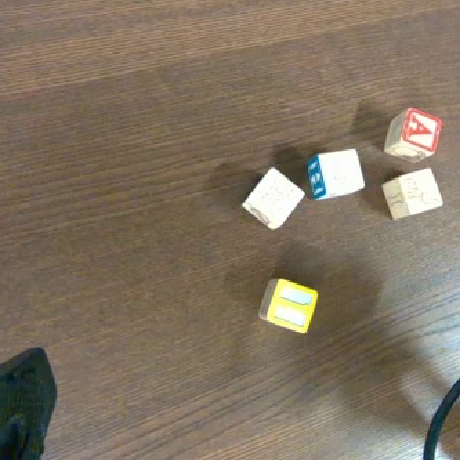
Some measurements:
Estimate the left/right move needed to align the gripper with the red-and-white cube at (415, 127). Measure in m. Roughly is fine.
My estimate is 0.11 m to the right.

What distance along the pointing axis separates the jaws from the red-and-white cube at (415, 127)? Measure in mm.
Estimated 274 mm.

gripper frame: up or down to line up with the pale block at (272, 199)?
To aim directly at the pale block at (272, 199), the end effector must shift, in its own frame, down.

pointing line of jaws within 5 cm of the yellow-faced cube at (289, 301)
Nope.

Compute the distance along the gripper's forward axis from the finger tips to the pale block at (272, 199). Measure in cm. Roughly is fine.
About 22 cm, forward only.

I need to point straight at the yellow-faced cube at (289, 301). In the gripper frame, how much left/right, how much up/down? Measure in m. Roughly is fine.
Move 0.01 m to the right and 0.12 m down.

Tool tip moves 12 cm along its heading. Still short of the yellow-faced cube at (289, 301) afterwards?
Yep.

